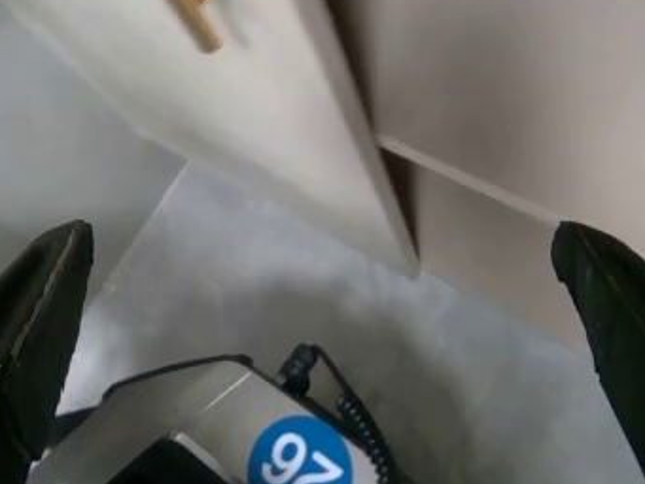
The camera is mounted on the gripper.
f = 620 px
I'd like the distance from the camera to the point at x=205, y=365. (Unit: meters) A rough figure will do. 0.60 meters
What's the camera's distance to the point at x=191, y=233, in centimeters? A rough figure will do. 93 centimeters
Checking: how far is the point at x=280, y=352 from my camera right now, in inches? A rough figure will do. 33 inches
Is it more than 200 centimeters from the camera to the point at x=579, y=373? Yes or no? no
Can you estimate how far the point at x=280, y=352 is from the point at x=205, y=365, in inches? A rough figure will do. 10 inches
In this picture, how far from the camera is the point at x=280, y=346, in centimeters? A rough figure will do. 84 centimeters
